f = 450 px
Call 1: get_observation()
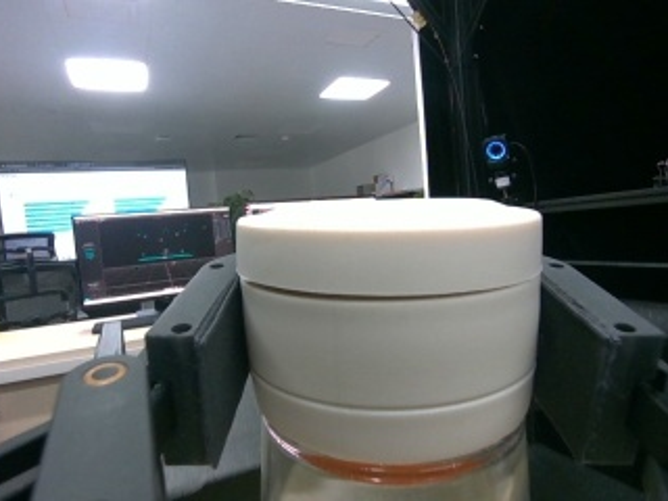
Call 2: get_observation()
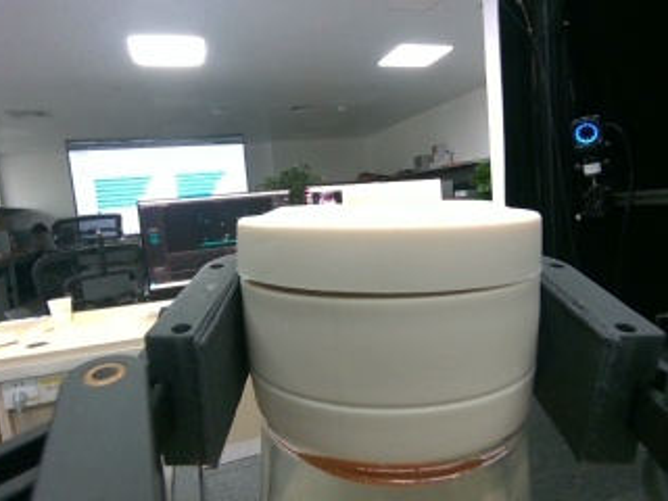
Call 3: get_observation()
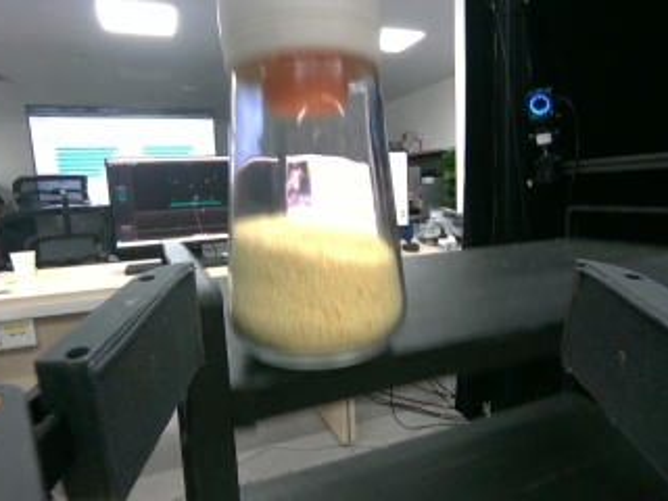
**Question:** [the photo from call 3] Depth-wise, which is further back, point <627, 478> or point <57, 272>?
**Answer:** Point <57, 272> is further away.

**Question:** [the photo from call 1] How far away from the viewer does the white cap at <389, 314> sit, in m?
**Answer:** Depth: 0.06 meters.

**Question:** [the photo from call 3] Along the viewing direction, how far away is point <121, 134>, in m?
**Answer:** I'd estimate 3.55 meters.

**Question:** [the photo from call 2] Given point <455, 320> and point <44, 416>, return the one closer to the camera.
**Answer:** It looks like point <455, 320> is nearer.

